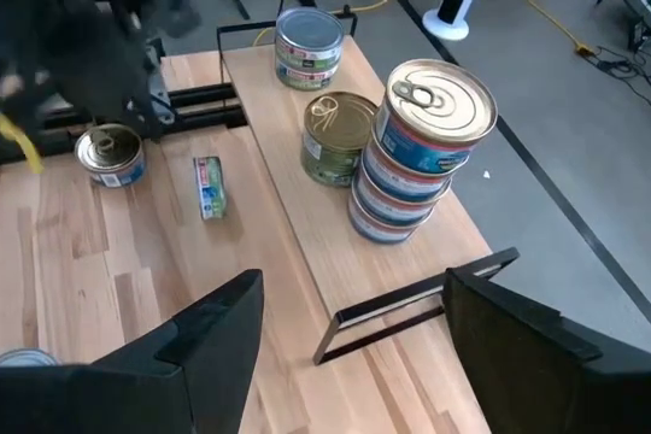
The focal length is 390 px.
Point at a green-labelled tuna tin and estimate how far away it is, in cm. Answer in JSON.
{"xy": [340, 112], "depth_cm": 41.5}
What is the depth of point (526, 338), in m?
0.070
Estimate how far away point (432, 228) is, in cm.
43.2
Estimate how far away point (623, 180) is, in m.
2.022
